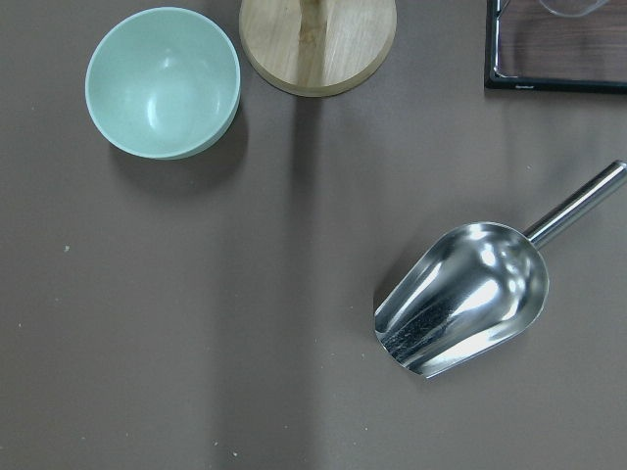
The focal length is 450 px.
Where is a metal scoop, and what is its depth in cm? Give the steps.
Location: (460, 300)
Opposite edges: (488, 222), (536, 318)
Size in the image = sqrt((536 - 488)^2 + (318 - 222)^2) = 107 px
Actual size: about 8.4 cm
Depth = focal length * actual size / size in the image = 450 * 8.4 / 107 = 35.3 cm
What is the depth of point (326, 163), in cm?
42.4
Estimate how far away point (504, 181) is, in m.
0.411
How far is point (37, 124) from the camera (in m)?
0.448
